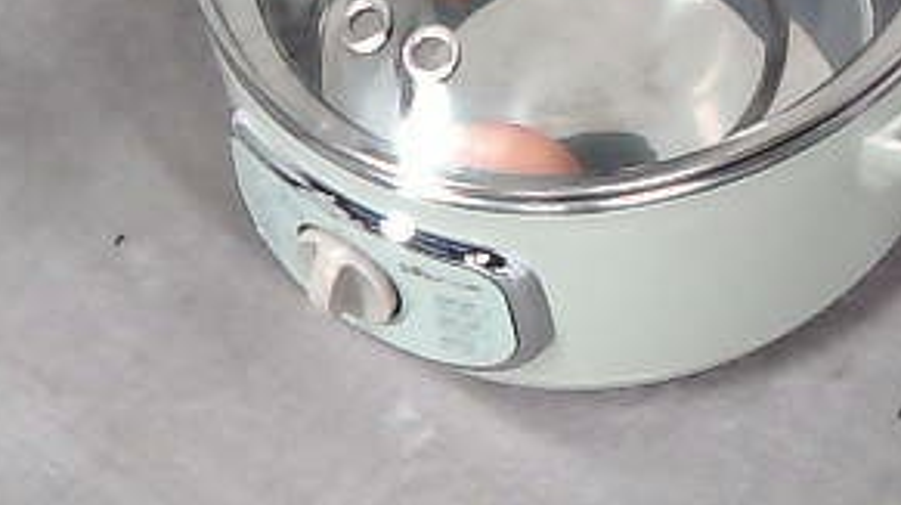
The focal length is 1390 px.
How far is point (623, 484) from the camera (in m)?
0.481
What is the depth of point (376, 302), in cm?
43.3
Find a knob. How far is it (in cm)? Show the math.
Position in the image: (345, 280)
Opposite edges: (301, 259), (398, 308)
Span in pixels = √((398 − 301)² + (308 − 259)²) = 109 px
Physical span ≈ 3.4 cm
Depth = focal length × physical span / span in pixels = 1390 × 3.4 / 109 = 43.4 cm
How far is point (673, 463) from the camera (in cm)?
48.0
